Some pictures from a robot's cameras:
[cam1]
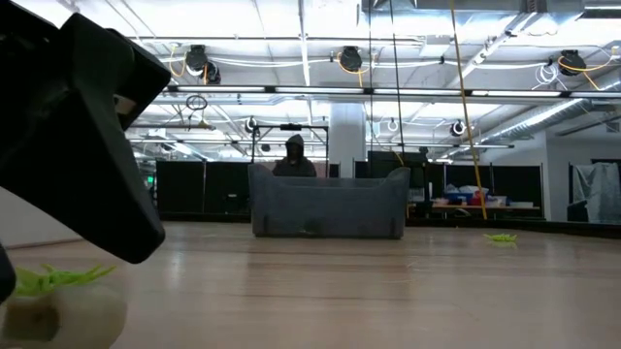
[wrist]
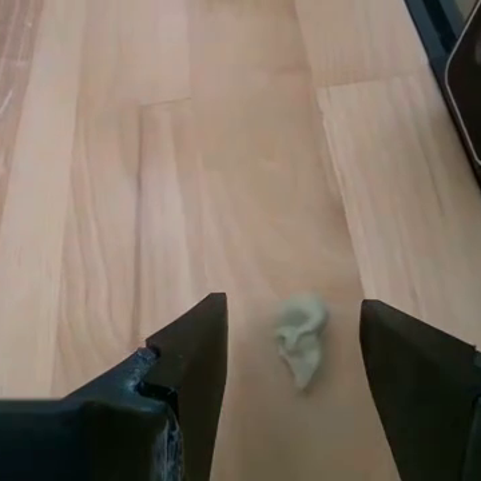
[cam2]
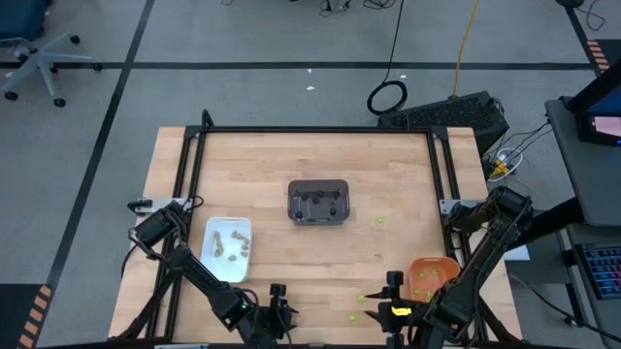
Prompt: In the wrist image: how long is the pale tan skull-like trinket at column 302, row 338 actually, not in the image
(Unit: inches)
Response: ~0.9 inches.

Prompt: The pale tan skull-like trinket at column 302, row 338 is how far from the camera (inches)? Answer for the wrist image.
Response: ~4.8 inches.

